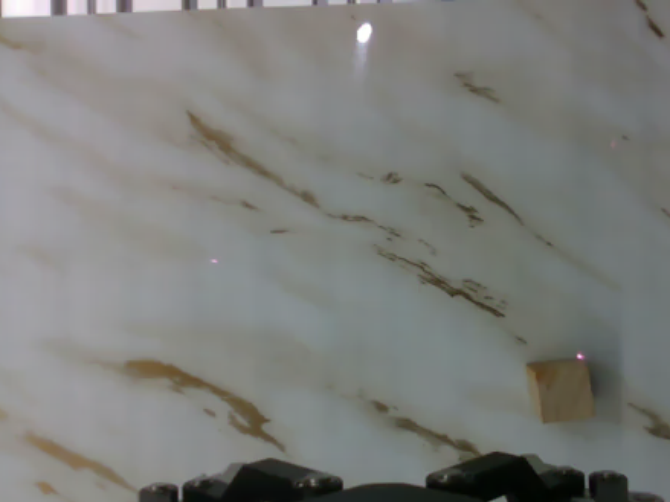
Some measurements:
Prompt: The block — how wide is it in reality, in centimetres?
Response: To fit around the block, the fingers should spread 3.5 cm.

